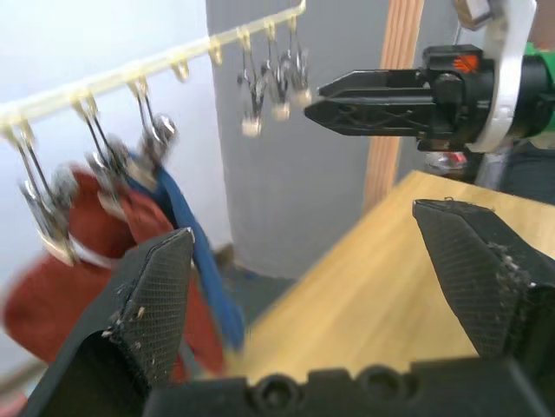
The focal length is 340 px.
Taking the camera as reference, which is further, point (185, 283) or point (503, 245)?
point (185, 283)

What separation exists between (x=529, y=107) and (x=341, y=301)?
268 millimetres

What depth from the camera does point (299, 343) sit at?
340 mm

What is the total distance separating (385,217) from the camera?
524mm

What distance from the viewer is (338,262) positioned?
17.48 inches

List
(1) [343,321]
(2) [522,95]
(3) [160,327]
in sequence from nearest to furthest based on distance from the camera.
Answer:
(3) [160,327] < (2) [522,95] < (1) [343,321]

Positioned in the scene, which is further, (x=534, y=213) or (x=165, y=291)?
(x=534, y=213)

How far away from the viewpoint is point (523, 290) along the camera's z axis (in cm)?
6.1

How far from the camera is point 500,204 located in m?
0.527

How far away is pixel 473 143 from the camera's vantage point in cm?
20.4

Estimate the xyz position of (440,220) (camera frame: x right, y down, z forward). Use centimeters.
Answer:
(4.4, 0.3, 9.4)

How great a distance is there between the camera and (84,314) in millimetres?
65

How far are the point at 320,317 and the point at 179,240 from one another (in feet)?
0.986

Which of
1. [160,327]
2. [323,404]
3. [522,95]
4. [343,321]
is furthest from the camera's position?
[343,321]

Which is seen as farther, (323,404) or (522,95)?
(522,95)

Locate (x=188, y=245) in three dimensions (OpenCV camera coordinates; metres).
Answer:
(-0.028, 0.011, 0.107)

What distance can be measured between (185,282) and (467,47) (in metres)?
0.213

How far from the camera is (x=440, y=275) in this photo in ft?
0.313

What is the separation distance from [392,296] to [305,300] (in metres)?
0.099

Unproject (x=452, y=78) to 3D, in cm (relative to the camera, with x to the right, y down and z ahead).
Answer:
(9.4, -7.1, 18.6)

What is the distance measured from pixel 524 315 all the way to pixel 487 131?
0.531 ft

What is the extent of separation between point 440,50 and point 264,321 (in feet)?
0.933

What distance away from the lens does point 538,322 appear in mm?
61
